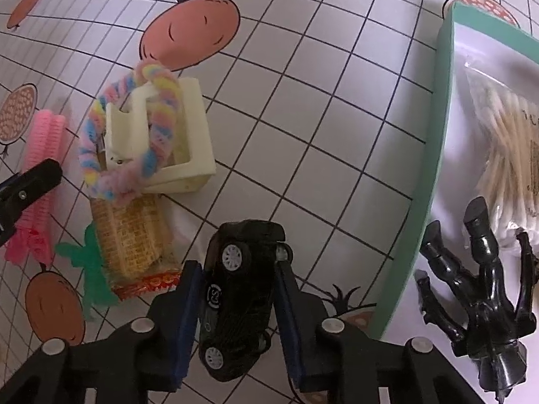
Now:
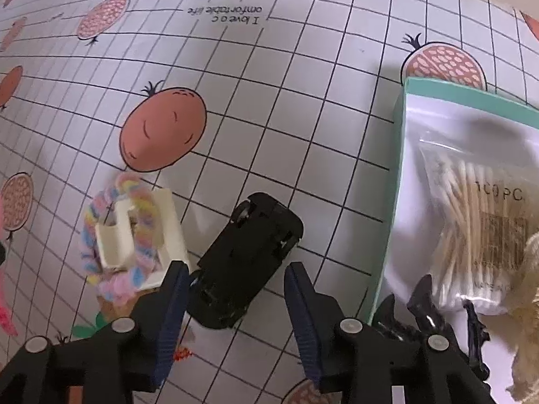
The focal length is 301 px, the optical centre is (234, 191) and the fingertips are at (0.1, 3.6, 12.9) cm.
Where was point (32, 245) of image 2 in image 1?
[26, 157]
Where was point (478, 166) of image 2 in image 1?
[523, 99]
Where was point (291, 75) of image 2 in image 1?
out of view
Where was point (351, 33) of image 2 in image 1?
out of view
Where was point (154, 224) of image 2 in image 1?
[176, 106]
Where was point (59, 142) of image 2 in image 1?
[72, 50]
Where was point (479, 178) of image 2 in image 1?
[525, 108]
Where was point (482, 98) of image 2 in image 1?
[525, 40]
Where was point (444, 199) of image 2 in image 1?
[491, 122]
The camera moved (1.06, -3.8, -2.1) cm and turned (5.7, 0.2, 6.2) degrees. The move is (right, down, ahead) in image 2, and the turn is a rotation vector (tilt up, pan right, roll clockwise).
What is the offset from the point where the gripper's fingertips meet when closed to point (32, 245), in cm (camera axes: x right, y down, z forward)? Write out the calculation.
Same point in image 1: (26, 157)
Lens distortion: too large to triangulate
Depth ~ 22.5 cm
Right of the camera ~ -18.3 cm
Down from the camera ~ 4.9 cm
From the fingertips = (right, down, depth) - fingertips = (-18.3, 4.9, 22.5) - (0.1, 3.6, 12.9) = (-18.4, 1.3, 9.6) cm
Would the fingertips close on that exact spot? no
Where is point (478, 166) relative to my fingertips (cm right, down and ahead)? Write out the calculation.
Same point in image 1: (523, 99)
Lens distortion: too large to triangulate
Depth ~ 11.5 cm
Right of the camera ~ 12.4 cm
Down from the camera ~ -1.3 cm
From the fingertips = (right, down, depth) - fingertips = (12.4, -1.3, 11.5) - (0.1, 3.6, 12.9) = (12.3, -4.9, -1.4) cm
Would the fingertips close on that exact spot? no
